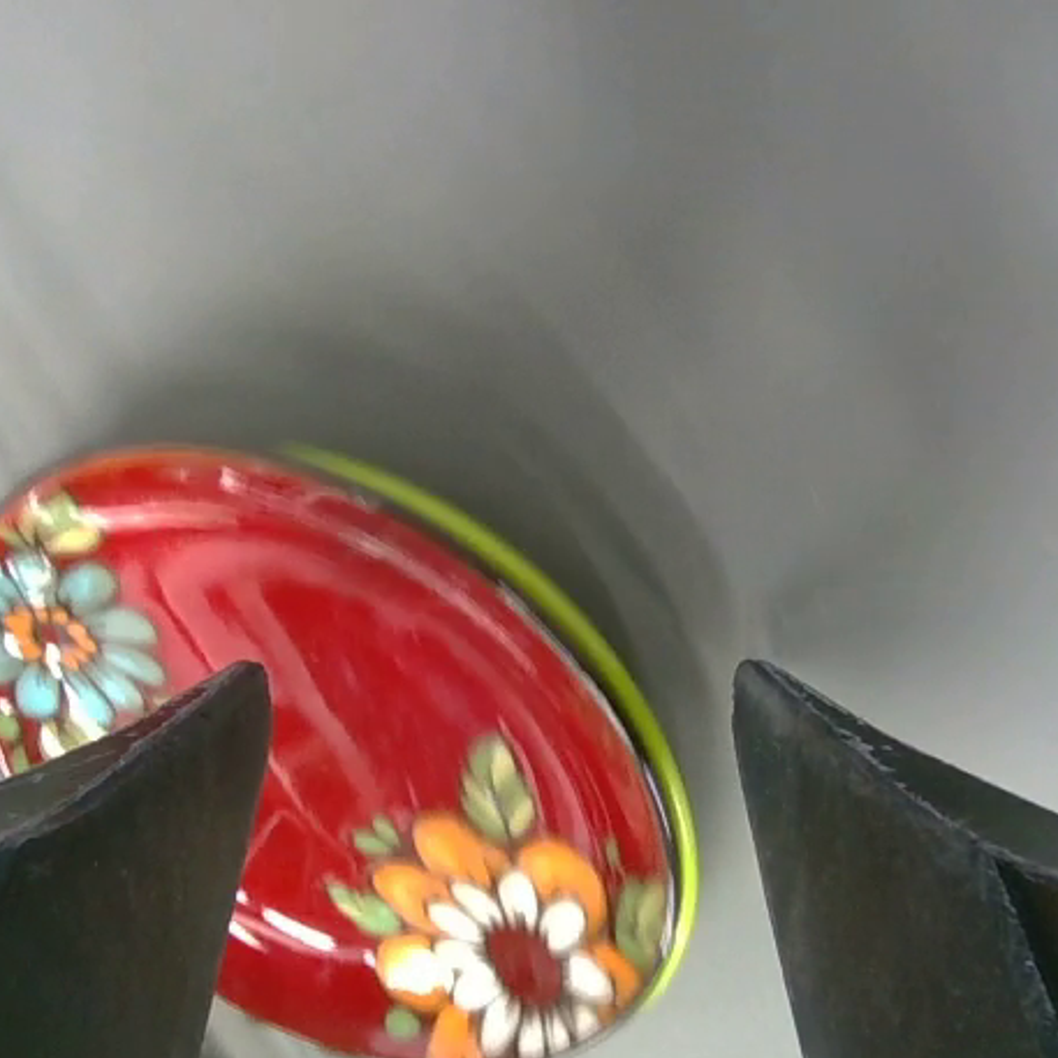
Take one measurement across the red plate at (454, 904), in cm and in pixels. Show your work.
Physical span ≈ 15.3 cm
Edges: (56, 473), (598, 1032)
Span in the image = √((598 - 56)² + (1032 - 473)²) = 779 px
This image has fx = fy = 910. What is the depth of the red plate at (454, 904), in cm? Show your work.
Depth = focal length × physical span / span in the image = 910 × 15.3 / 779 = 17.9 cm
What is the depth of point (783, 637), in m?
0.151
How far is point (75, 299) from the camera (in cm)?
17.8
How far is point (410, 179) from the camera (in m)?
0.140
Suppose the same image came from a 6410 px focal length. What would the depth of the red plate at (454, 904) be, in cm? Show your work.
Depth = focal length × physical span / span in the image = 6410 × 15.3 / 779 = 125.9 cm
